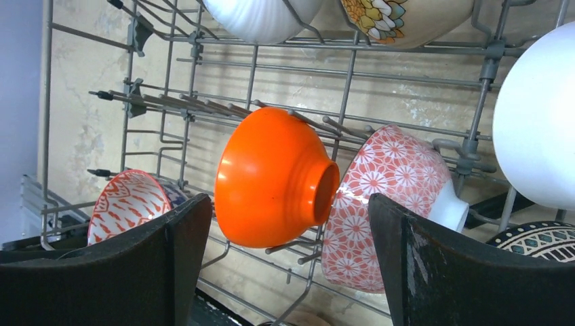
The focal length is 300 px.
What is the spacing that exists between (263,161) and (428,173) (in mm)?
97

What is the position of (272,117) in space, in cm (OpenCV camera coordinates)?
(-1.4, -3.5, 20.5)

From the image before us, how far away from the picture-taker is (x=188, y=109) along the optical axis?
354 millimetres

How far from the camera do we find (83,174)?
0.56 meters

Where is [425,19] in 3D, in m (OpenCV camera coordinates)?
(0.082, -0.091, 0.180)

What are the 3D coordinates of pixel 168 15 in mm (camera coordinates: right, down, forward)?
(-179, -219, 419)

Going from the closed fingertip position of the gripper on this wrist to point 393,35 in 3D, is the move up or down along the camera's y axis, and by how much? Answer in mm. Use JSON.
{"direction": "up", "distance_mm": 105}

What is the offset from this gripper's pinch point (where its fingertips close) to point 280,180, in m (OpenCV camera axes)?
(-0.006, -0.007, 0.037)

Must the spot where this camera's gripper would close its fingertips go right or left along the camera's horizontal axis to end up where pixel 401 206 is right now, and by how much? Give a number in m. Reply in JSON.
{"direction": "right", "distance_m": 0.046}

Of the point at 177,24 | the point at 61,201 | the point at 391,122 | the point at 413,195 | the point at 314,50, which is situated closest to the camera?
the point at 413,195

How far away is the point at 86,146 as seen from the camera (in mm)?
551

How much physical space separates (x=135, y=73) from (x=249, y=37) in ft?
0.99

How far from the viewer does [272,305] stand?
377 mm

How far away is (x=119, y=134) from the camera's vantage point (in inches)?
19.65

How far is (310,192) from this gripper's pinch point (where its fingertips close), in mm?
46

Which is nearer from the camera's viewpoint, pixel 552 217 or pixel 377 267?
pixel 377 267

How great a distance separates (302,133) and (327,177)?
35mm

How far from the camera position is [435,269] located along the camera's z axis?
8.2cm

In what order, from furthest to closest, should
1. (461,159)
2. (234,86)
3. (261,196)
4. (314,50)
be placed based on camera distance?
(234,86), (314,50), (461,159), (261,196)

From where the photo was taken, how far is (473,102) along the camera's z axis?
254mm

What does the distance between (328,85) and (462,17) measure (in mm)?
149

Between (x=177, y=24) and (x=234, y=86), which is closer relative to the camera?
(x=234, y=86)

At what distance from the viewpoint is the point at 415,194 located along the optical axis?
0.15m

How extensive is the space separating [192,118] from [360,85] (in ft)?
0.69

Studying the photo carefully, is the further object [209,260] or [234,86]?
[209,260]

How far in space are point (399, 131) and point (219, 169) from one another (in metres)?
0.12

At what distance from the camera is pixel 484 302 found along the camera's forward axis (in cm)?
6.1
